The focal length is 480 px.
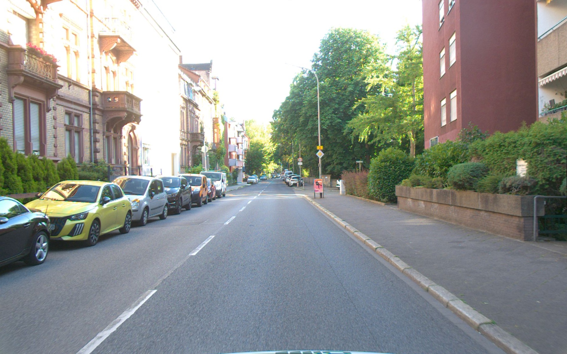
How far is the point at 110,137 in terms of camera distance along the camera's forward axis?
28.0 metres

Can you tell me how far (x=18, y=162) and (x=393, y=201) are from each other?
52.9ft

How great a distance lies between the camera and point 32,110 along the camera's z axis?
19.3 meters

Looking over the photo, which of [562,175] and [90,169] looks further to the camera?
[90,169]

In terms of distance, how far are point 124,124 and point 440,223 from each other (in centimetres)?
2185

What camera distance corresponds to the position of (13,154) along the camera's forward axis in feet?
50.3

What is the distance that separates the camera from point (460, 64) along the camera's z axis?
2294cm

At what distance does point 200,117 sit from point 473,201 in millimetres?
53641

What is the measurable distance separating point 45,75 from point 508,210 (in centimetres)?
1824

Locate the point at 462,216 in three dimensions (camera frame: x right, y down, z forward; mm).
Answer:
(4856, 1114, 13283)

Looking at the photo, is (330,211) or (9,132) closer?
(9,132)

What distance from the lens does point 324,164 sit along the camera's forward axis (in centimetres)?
6630

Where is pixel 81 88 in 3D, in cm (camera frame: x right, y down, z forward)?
(-1059, -419, 2445)

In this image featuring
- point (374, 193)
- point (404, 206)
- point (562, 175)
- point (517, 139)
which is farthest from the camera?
point (374, 193)

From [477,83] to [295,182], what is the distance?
143 feet

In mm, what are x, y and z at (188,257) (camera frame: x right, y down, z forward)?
(-1898, 1502, 9049)

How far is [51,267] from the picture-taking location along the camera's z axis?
8625 millimetres

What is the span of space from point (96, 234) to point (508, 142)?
10.1 meters

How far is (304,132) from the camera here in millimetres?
56237

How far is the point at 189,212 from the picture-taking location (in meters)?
21.4

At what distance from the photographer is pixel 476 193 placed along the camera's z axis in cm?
1214

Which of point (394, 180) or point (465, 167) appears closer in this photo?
point (465, 167)

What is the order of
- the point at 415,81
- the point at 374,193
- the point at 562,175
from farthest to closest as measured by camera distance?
the point at 415,81
the point at 374,193
the point at 562,175
